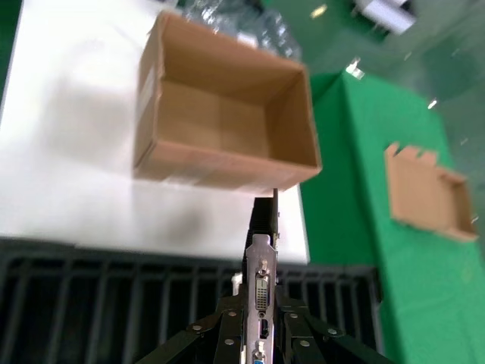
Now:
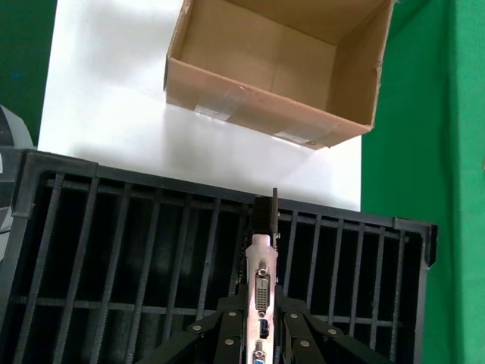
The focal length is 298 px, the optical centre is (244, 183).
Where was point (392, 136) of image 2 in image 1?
[317, 195]
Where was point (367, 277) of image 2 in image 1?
[331, 324]
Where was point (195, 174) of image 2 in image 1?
[158, 246]
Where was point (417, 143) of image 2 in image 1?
[339, 199]
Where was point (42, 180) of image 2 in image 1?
[9, 270]
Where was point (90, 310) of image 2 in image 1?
out of view
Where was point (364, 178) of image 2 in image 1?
hidden
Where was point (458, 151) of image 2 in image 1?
[372, 203]
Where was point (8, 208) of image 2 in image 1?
out of view
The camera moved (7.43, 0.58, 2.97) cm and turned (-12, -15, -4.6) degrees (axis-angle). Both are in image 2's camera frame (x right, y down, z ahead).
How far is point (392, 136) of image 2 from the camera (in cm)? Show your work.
In image 1: (317, 195)
Lens distortion: small
Corrected for the turn = (317, 195) rotated by (12, 15, 4.6) degrees = (411, 140)
Parallax in x = 411 - 392 = 19 px
Pixels from centre = 411 - 244 = 167 px
Depth = (focal length · move right - pixels from centre · move ahead) / parallax = (298 · 7.43 - 167 · 2.97) / 19 = (2214.14 - 495.99) / 19 = 1718.15 / 19 = 90.4 cm
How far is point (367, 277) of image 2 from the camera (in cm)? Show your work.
In image 1: (331, 324)
Lens distortion: small
Corrected for the turn = (331, 324) rotated by (12, 15, 4.6) degrees = (404, 274)
Parallax in x = 404 - 367 = 37 px
Pixels from centre = 404 - 244 = 160 px
Depth = (focal length · move right - pixels from centre · move ahead) / parallax = (298 · 7.43 - 160 · 2.97) / 37 = (2214.14 - 475.2) / 37 = 1738.94 / 37 = 47.0 cm
